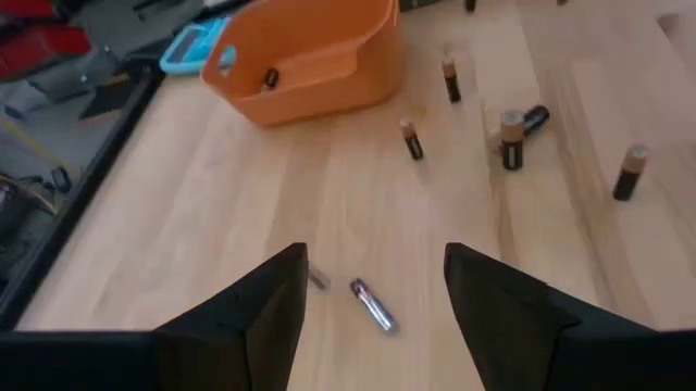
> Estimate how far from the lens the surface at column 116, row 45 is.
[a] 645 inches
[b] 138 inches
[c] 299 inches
[b] 138 inches
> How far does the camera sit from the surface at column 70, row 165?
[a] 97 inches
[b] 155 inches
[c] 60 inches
[a] 97 inches
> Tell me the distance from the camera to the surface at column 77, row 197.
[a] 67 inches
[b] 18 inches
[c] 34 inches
[b] 18 inches
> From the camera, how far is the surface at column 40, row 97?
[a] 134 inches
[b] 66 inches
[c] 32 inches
[a] 134 inches
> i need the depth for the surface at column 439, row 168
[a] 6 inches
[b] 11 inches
[b] 11 inches
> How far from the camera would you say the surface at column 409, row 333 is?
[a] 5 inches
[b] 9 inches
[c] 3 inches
[b] 9 inches
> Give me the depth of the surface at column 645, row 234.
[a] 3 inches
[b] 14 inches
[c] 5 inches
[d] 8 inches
[d] 8 inches
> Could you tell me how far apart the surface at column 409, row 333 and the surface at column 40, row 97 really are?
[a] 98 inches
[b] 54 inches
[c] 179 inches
[c] 179 inches
